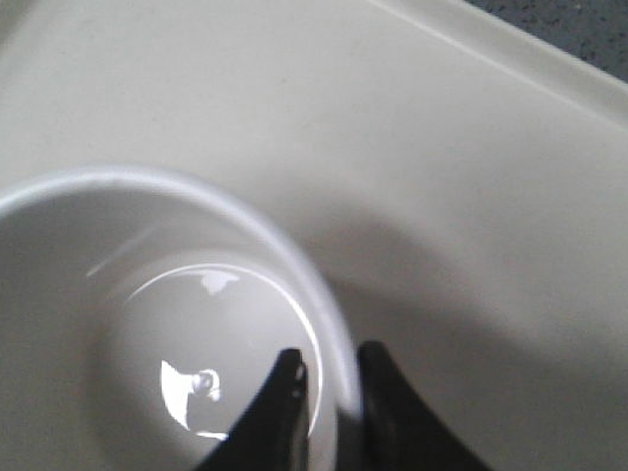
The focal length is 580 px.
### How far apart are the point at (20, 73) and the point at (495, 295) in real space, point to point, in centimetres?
about 18.7 centimetres

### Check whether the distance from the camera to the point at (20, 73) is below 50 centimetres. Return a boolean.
true

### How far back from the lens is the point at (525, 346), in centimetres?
about 18.4 centimetres

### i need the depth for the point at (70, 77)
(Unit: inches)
about 8.5 inches

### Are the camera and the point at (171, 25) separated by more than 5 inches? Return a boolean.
true

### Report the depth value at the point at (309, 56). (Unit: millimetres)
about 210 millimetres

